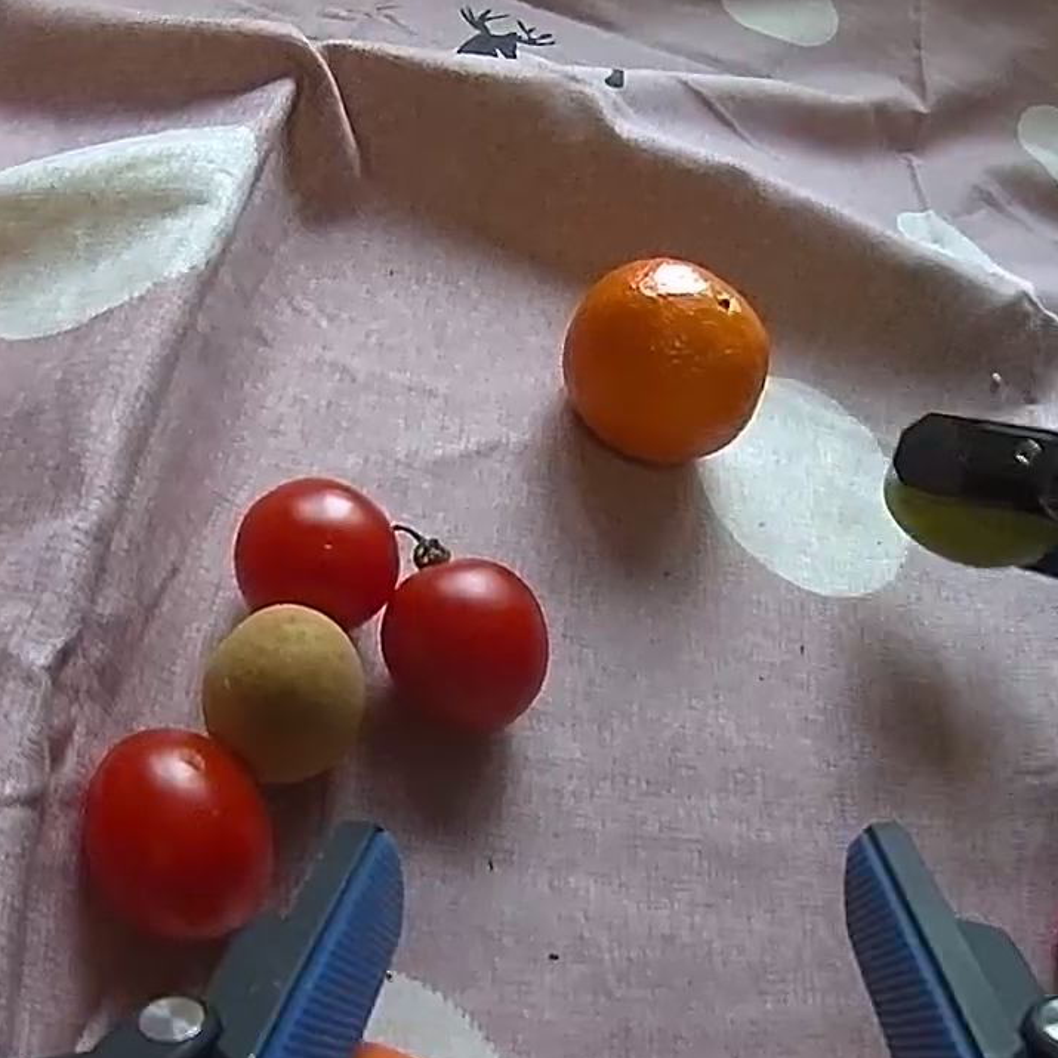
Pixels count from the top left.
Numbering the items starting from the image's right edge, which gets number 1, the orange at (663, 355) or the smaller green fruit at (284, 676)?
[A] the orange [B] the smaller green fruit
A
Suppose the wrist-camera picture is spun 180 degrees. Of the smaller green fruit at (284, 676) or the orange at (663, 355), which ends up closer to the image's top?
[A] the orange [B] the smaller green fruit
B
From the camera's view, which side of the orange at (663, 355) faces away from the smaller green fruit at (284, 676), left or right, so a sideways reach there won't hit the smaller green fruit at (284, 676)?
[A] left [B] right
B
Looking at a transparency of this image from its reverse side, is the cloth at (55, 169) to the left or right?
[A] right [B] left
A
